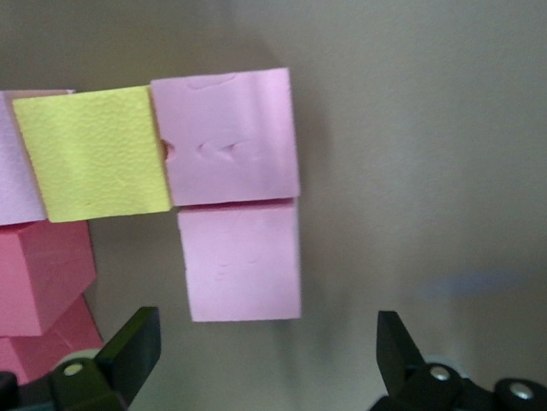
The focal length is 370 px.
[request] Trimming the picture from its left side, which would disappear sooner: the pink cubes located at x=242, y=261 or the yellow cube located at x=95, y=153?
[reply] The yellow cube
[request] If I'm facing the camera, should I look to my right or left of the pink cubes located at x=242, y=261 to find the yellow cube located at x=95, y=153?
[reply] Right
